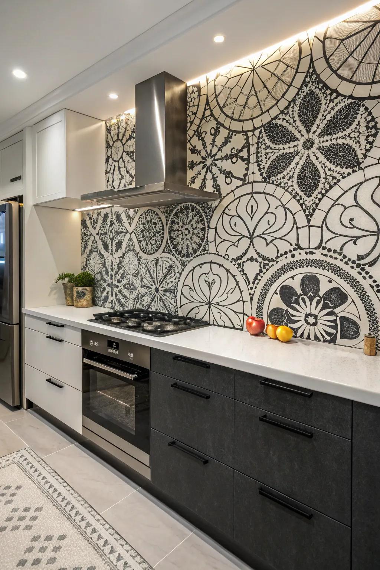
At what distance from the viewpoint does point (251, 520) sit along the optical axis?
1.46 metres

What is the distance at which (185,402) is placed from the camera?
172 centimetres

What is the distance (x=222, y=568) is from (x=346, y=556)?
63cm

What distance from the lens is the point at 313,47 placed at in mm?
1823

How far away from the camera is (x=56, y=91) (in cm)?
270

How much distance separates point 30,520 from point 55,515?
0.12m

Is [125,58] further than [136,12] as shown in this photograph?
Yes

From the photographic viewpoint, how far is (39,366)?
2951 mm

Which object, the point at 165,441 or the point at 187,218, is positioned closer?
the point at 165,441

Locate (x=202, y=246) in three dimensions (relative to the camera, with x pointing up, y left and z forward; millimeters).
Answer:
(264, -84, 2395)

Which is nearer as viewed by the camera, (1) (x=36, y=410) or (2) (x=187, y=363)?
(2) (x=187, y=363)

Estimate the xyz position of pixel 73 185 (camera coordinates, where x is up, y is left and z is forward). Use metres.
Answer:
(0.83, 0.97, 2.88)

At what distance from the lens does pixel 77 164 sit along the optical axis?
2916 mm

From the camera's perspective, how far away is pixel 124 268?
9.84 ft

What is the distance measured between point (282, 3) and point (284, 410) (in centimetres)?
184

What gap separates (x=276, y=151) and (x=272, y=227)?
1.44 feet

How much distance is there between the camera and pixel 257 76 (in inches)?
81.2

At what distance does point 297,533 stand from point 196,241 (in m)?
1.71

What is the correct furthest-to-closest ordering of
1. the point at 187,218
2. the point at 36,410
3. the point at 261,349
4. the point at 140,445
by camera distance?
the point at 36,410 → the point at 187,218 → the point at 140,445 → the point at 261,349

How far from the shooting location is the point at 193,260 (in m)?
2.45

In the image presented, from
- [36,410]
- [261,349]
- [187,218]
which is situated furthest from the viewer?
[36,410]

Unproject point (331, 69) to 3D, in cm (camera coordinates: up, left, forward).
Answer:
(110, -73, 176)

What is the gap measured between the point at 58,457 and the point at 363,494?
204cm
